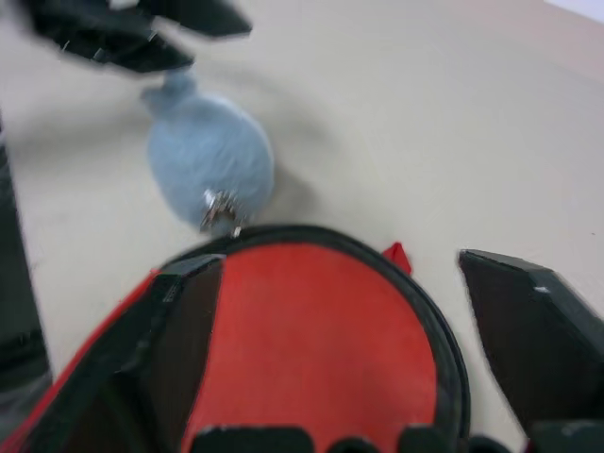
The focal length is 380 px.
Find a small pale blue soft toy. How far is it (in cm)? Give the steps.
Pixel: (210, 156)
Edges: (155, 88), (253, 216)
Apparent span = sqrt((253 - 155)^2 + (216 - 88)^2) = 161 px
Physical span ≈ 9.5 cm
Distance from the camera = focal length * physical span / apparent span = 380 * 9.5 / 161 = 22.4 cm
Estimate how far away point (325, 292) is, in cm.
20.8
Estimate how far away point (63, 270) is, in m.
0.231
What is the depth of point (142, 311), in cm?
6.6
